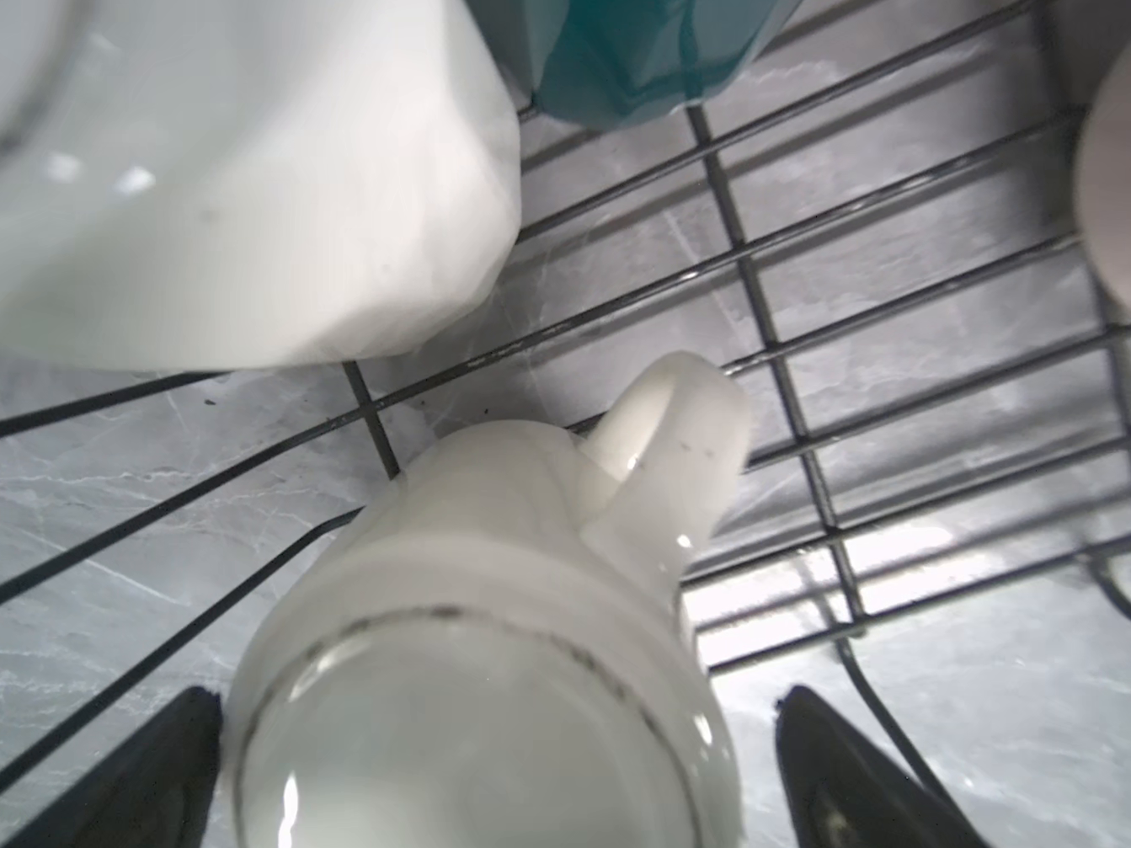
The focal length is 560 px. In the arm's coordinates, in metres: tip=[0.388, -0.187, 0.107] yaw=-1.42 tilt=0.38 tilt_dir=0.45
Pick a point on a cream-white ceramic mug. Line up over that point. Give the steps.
Cream-white ceramic mug: pixel (479, 738)
Going straight down, the gripper lands at: (496, 725)
Gap right in the image ≈ -0.001 m
Gap up in the image ≈ 0.009 m (measured parallel to the ground, though from here the point appears below the landing spot)
Image right, in the arm's axes = (cos(yaw), sin(yaw)) = (cos(-1.42), sin(-1.42)) = (0.150, -0.989)
Image up, in the arm's axes = (-sin(yaw), cos(yaw)) = (0.989, 0.150)
Move = gap right × image right + gap up × image up = -0.001 × (0.150, -0.989) + 0.009 × (0.989, 0.150) = (0.009, 0.002) m
Goal = tip + move = (0.388, -0.187) + (0.009, 0.002) = (0.397, -0.185) m
Distance to move = √(0.009² + 0.002²) = 0.009 m
Lined up to begin with (within 0.02 m)? 0.009 < 0.02, so yes
